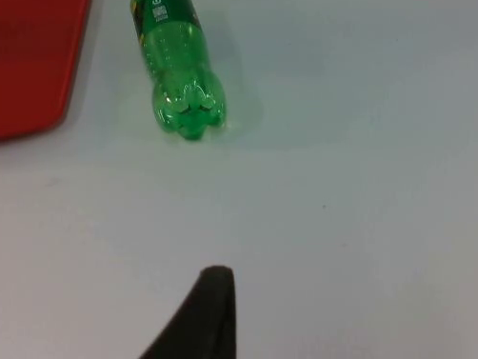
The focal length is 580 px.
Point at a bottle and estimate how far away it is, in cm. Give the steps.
Position in the image: (188, 91)
Edges: (143, 53), (204, 37)
Span in the image = √((204 - 143)² + (53 - 37)²) = 63 px
Real span ≈ 5.6 cm
Distance from the camera = focal length · real span / span in the image = 580 · 5.6 / 63 = 51.6 cm
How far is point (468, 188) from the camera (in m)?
0.47
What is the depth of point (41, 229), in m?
0.45
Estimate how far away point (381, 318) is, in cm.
40.1
